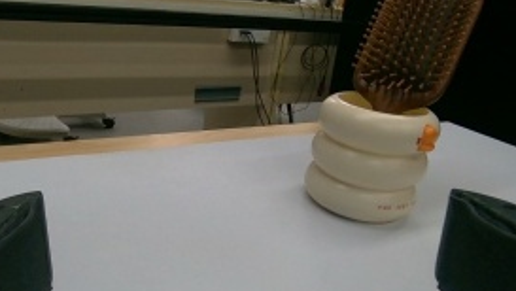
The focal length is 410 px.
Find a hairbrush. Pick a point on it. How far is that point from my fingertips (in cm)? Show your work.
Where the fingertips would meet: pixel (233, 208), depth ≈ 11.4 cm
Hairbrush: pixel (430, 2), depth ≈ 35.7 cm
Ahead = object depth - fingertip depth = 35.7 - 11.4 = 24.3 cm
Right of the fingertips ≈ 19.3 cm
Down from the fingertips ≈ -16.4 cm
Distance = sqrt(ahead^2 + right^2 + down^2) = sqrt(24.3^2 + 19.3^2 + (-16.4)^2) = 35.1 cm
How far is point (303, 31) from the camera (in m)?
1.42
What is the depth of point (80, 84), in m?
1.43
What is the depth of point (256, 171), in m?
0.45
